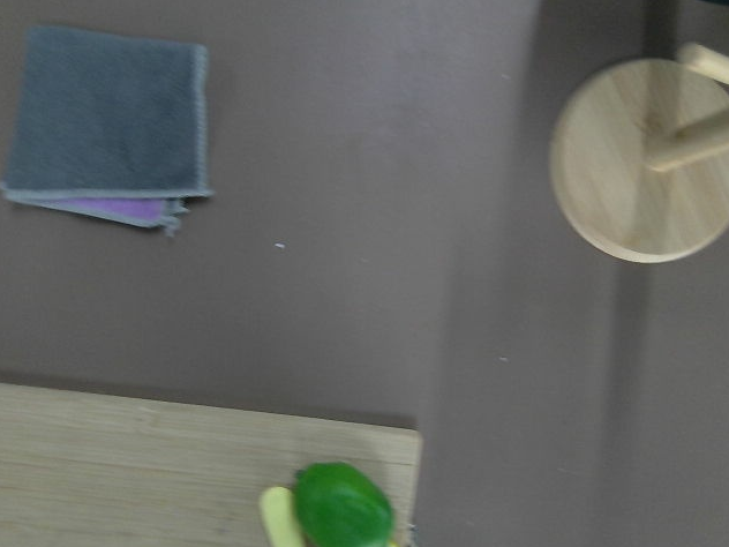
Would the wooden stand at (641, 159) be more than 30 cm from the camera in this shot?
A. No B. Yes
B
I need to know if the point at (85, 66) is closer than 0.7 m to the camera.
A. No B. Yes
B
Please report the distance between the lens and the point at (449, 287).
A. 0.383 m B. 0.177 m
A
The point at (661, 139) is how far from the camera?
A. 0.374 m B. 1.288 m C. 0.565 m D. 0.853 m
A
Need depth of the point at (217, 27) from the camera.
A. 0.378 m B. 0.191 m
A
